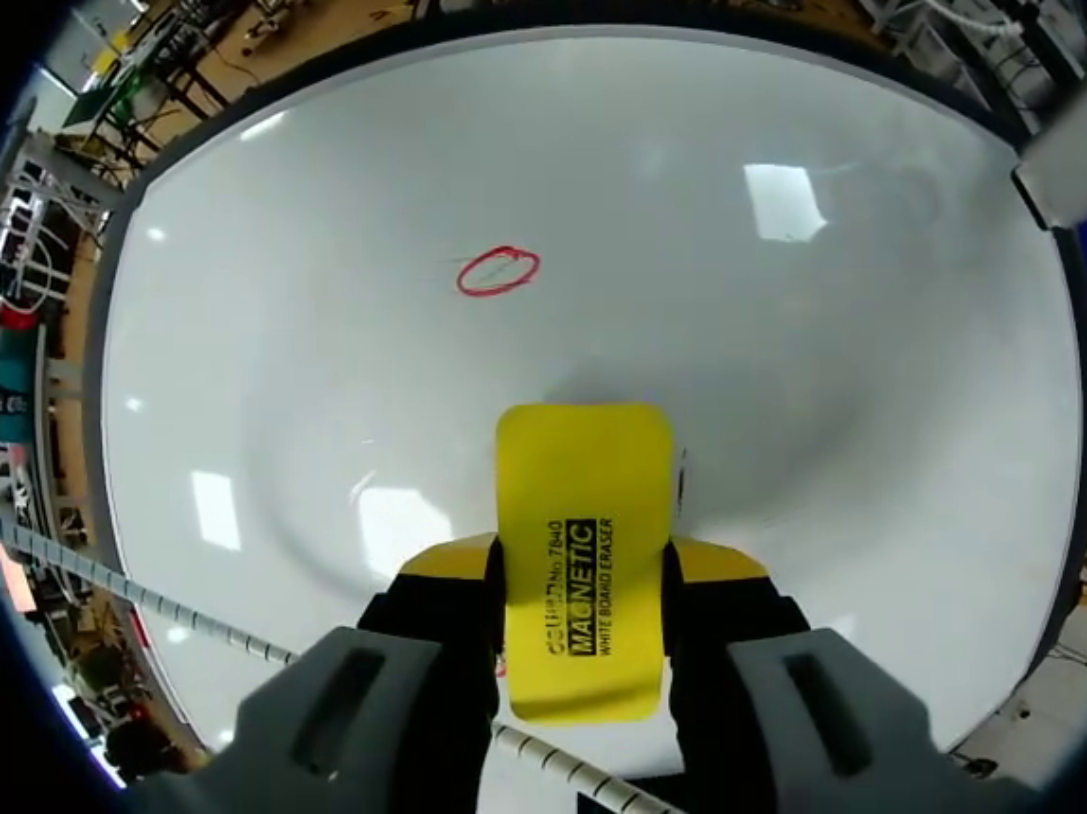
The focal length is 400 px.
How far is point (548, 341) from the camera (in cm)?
14.4
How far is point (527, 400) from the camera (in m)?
0.142
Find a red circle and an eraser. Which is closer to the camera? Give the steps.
Red circle: at (498, 271), depth ≈ 14.8 cm
Eraser: at (586, 549), depth ≈ 9.6 cm
Comparison: 9.6 < 14.8
Answer: eraser
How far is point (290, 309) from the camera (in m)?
0.147
